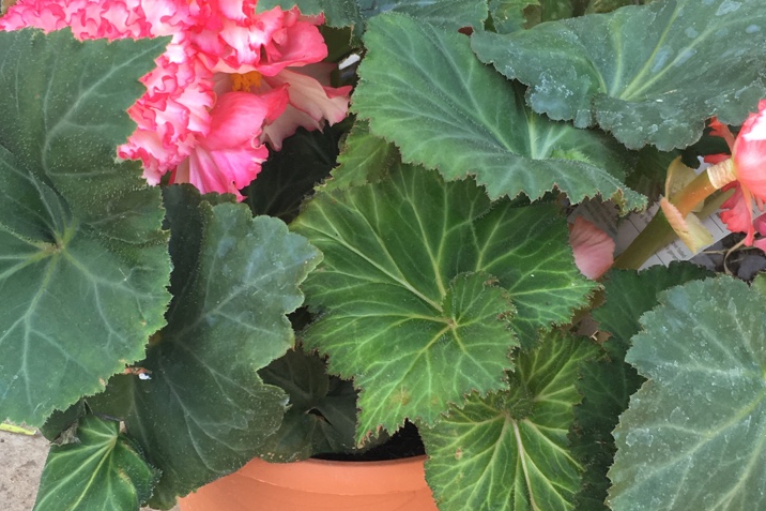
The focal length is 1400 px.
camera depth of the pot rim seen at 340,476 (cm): 88
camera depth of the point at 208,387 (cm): 82
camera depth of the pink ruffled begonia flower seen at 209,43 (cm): 81
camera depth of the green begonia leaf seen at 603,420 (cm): 83
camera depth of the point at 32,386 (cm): 77
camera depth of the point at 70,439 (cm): 85
